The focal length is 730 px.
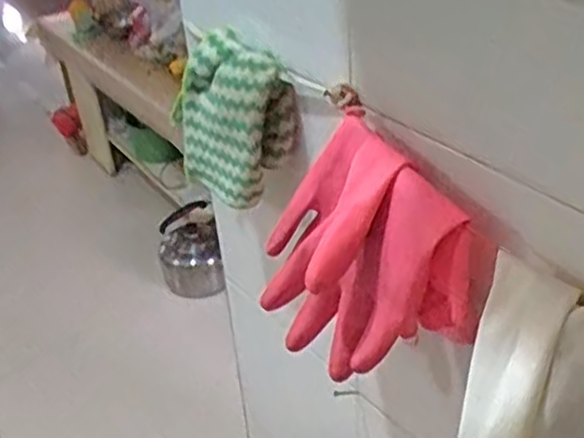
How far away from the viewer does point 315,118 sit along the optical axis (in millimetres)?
607

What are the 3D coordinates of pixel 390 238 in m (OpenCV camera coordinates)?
(0.068, 0.013, 0.497)

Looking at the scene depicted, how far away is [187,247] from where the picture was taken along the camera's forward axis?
6.355ft

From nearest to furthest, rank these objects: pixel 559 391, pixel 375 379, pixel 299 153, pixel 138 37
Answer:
pixel 559 391, pixel 299 153, pixel 375 379, pixel 138 37

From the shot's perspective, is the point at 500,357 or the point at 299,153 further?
the point at 299,153

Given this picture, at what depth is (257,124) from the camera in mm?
610

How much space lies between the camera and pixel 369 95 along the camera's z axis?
53.4cm

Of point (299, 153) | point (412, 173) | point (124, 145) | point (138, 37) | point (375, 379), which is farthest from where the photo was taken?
point (124, 145)

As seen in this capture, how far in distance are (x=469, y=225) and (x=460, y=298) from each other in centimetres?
6.3

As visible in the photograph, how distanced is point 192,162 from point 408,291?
0.266 meters

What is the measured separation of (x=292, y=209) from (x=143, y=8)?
1.649m

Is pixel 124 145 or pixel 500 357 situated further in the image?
pixel 124 145

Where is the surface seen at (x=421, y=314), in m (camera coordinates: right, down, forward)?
(0.092, 0.068, 0.516)

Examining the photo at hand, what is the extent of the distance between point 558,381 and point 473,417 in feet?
0.205

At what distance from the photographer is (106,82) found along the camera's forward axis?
2072mm

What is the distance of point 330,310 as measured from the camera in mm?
561

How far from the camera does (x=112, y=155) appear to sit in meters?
2.330

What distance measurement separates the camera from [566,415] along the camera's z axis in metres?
0.399

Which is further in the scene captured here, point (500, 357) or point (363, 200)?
point (363, 200)

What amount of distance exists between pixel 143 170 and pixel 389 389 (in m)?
1.811

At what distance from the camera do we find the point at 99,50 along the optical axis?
214.9 centimetres

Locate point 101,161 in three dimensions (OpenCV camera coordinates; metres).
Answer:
(-0.610, -0.184, 2.314)

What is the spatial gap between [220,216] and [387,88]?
0.342 metres
